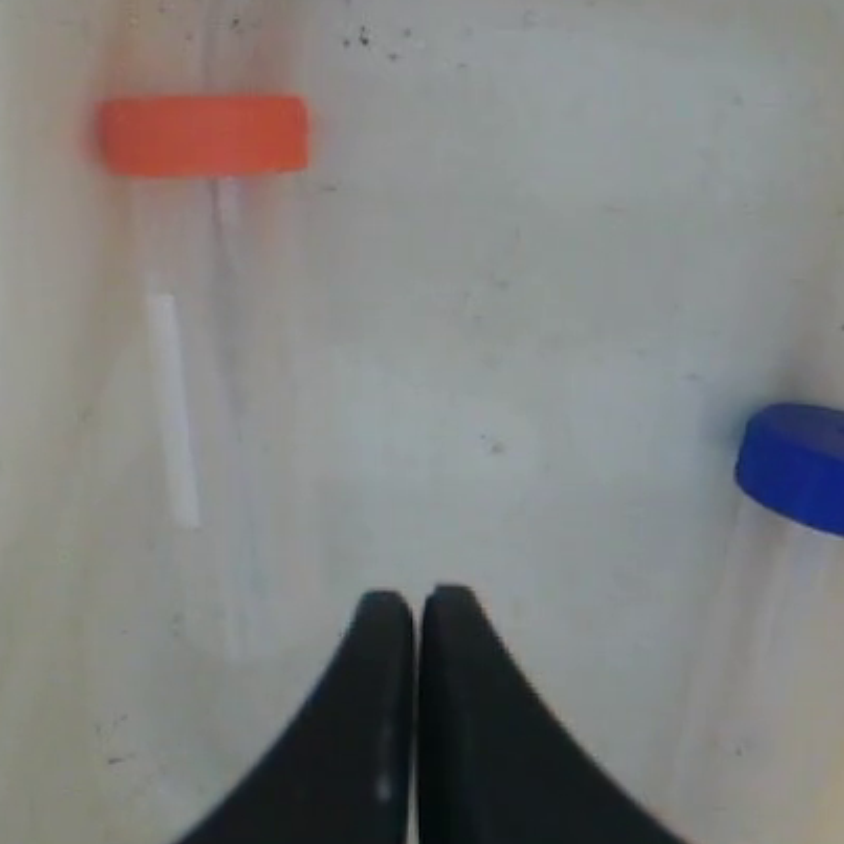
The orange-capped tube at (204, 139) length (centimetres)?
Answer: 3.7 centimetres
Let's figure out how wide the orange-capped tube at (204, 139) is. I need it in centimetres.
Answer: 1.3 centimetres
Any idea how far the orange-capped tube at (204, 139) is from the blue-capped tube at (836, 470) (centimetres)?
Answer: 12.1 centimetres
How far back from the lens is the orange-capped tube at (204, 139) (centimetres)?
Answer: 17.0 centimetres
